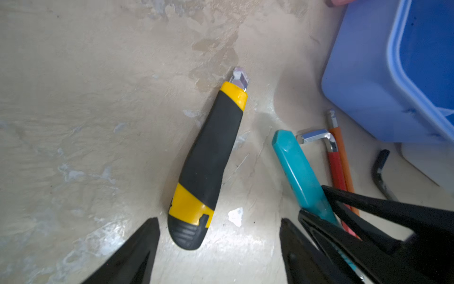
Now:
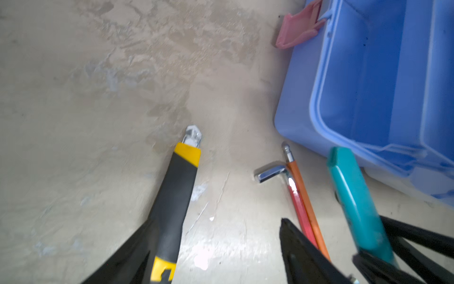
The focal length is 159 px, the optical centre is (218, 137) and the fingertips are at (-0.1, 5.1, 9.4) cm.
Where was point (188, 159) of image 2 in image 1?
[235, 101]
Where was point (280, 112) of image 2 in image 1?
[331, 71]
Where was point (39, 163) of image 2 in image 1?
[73, 76]
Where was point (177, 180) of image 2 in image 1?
[223, 121]
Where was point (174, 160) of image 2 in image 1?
[221, 99]
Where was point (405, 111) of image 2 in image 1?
out of view
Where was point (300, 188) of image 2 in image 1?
[342, 156]
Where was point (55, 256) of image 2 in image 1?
[82, 183]
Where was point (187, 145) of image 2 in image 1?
[235, 86]
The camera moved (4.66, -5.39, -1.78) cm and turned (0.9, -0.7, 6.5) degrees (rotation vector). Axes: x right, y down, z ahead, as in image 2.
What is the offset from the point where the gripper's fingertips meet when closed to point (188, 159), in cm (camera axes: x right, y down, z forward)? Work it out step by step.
Same point in image 1: (235, 101)
Lens distortion: small
Without the rotation = (235, 101) rotated by (-0.9, 0.7, -6.5) degrees = (233, 102)
Disparity in y = 102 - 159 = -57 px
Pixels from centre = 102 - 137 = -35 px
Depth = (focal length * move down - pixels from centre * move ahead) / disparity = (159 * (-5.39) - (-35) * (-1.78)) / (-57) = (-857.01 - 62.3) / (-57) = -919.31 / (-57) = 16.1 cm
Right of the camera = (x - centre x) * depth / focal length = (188 - 218) * 16.1 / 159 = -3.0 cm
Down from the camera = (y - centre y) * depth / focal length = (159 - 137) * 16.1 / 159 = 2.2 cm
Offset = (right, down, depth) - fingertips = (-3.0, 2.2, 16.1) - (-0.1, 5.1, 9.4) = (-2.9, -2.9, 6.7) cm
If I closed now, would that point be between the fingertips? no
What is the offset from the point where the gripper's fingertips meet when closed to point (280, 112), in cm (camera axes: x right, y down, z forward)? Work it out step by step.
Same point in image 1: (331, 71)
Lens distortion: small
Without the rotation = (331, 71) rotated by (-0.9, 0.7, -6.5) degrees = (325, 61)
Disparity in y = 61 - 112 = -51 px
Pixels from centre = 61 - 137 = -76 px
Depth = (focal length * move down - pixels from centre * move ahead) / disparity = (159 * (-5.39) - (-76) * (-1.78)) / (-51) = (-857.01 - 135.28) / (-51) = -992.29 / (-51) = 19.5 cm
Right of the camera: about 7.6 cm
Down from the camera: about -2.8 cm
Offset = (right, down, depth) - fingertips = (7.6, -2.8, 19.5) - (-0.1, 5.1, 9.4) = (7.7, -7.9, 10.1) cm
If I closed now, would that point be between the fingertips? no
